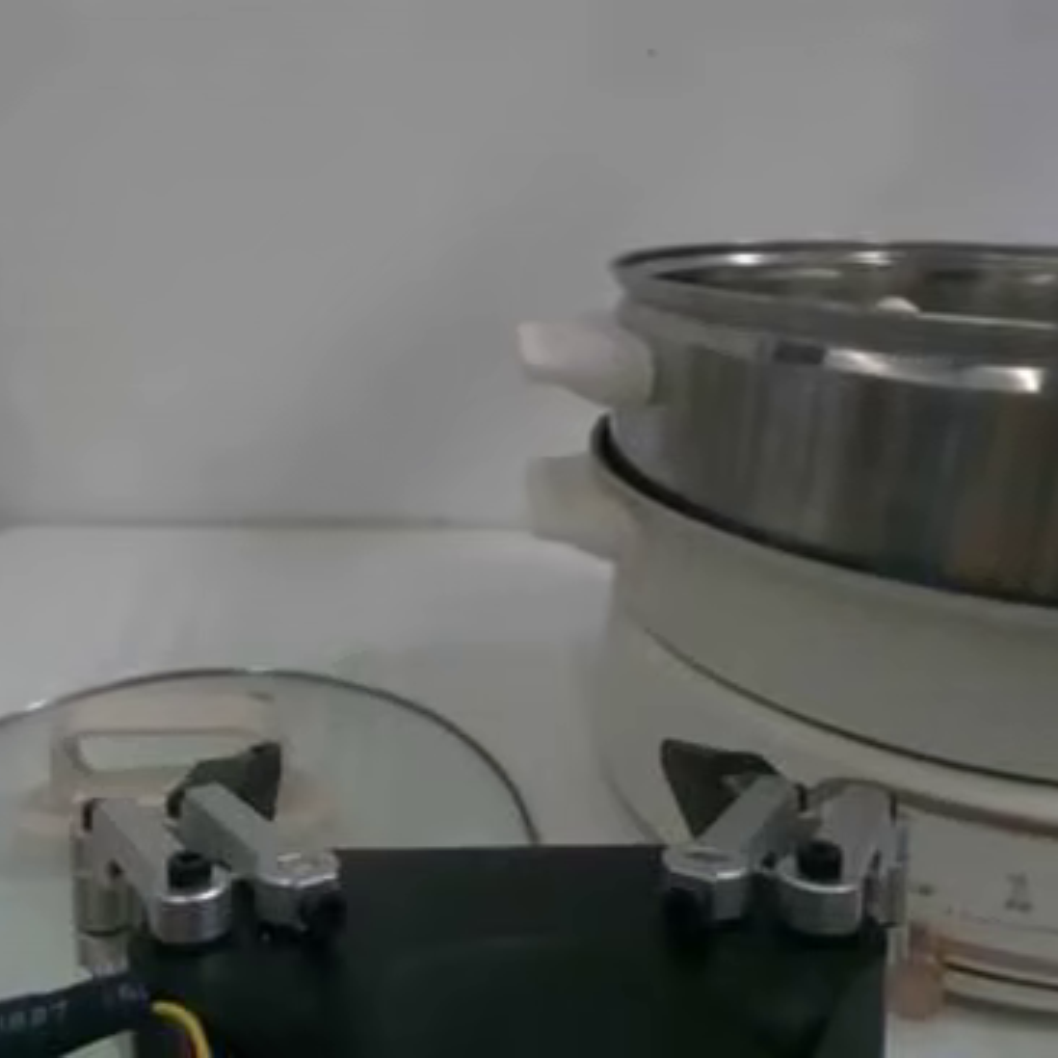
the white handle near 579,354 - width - 46 millimeters
